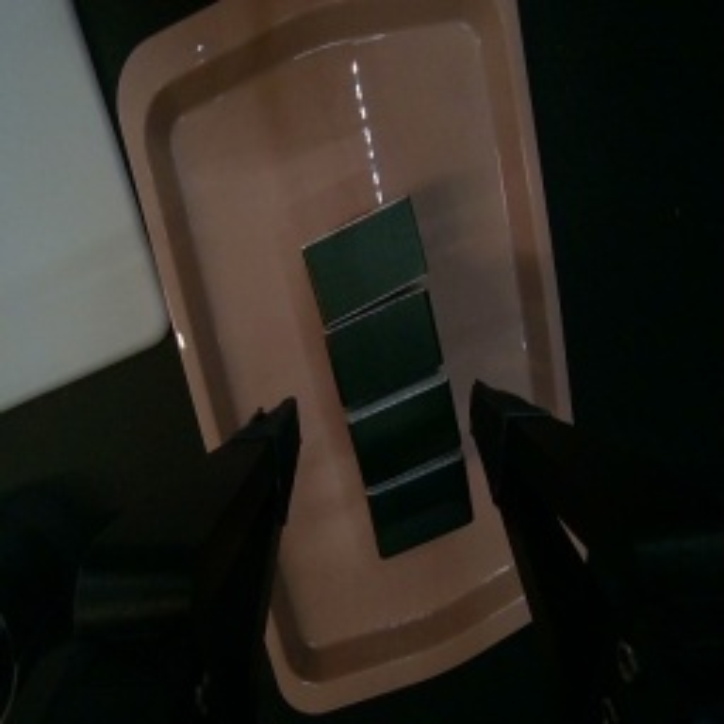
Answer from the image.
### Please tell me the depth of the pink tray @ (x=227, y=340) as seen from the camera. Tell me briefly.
Depth: 7 inches.

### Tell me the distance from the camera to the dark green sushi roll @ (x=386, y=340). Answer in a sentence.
The depth is 6 inches.

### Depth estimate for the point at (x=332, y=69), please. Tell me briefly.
Somewhere near 7 inches.

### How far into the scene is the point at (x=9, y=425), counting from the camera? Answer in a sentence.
Its depth is about 7 inches.

